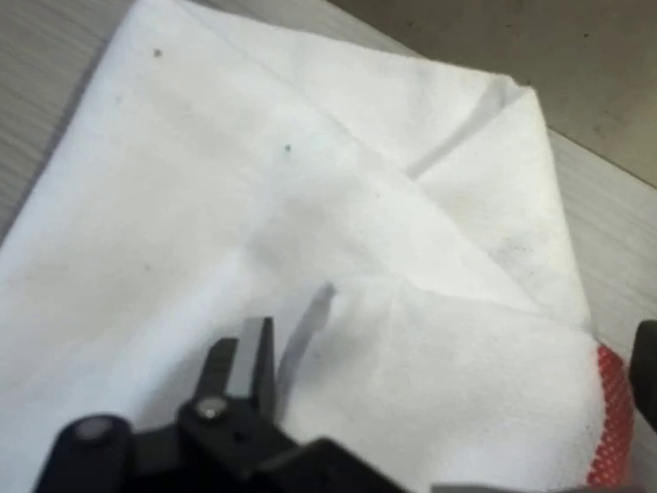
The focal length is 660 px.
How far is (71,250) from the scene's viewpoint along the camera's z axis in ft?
0.586

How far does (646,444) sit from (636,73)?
4.060 feet

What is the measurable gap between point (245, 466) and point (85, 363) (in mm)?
94

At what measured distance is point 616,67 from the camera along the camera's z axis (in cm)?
124.8

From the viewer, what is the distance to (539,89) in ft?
4.073

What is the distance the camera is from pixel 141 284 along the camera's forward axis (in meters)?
0.180

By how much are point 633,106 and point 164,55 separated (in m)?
1.247

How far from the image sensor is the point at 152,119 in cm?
18.4

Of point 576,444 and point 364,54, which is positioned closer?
point 576,444

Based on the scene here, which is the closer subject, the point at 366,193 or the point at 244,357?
the point at 244,357

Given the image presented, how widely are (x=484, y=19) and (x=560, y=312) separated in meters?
1.174

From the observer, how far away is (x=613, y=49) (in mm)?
1248

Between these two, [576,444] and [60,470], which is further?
[576,444]

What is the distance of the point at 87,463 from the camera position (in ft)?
0.320

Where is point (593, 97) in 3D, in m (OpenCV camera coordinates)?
(0.497, -0.280, 1.244)

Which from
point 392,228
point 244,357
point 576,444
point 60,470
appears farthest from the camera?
point 392,228

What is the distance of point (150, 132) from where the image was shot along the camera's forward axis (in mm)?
184

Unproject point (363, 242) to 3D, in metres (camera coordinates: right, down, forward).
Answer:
(0.009, -0.001, 0.179)

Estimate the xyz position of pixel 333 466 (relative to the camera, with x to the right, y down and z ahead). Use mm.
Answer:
(1, 31, 91)

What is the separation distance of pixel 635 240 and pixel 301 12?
0.377 feet

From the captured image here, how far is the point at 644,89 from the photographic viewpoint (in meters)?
1.247

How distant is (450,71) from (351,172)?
41 mm

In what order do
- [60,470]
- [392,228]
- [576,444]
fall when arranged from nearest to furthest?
[60,470] < [576,444] < [392,228]
